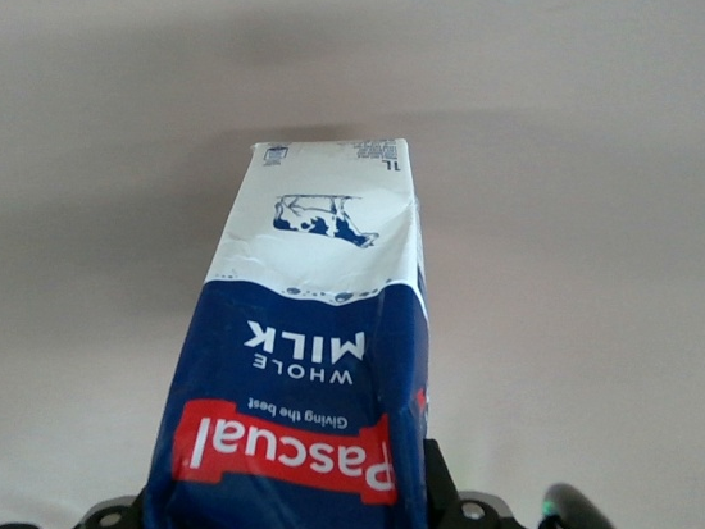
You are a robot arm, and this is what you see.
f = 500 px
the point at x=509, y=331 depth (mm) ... 396
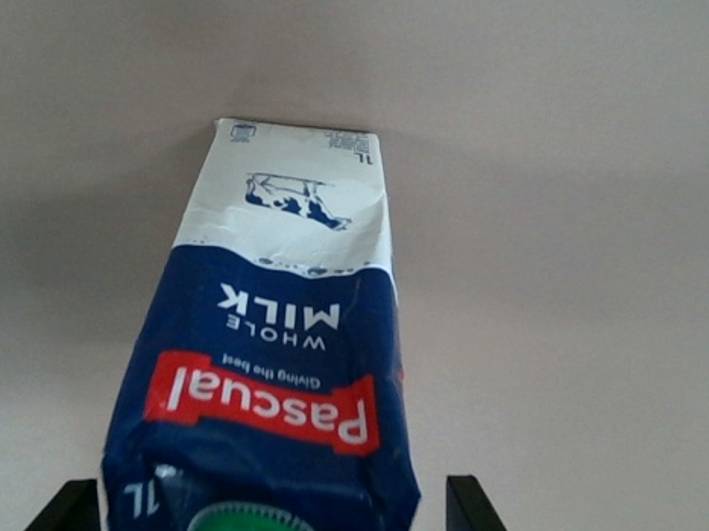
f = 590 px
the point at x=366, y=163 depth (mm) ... 241
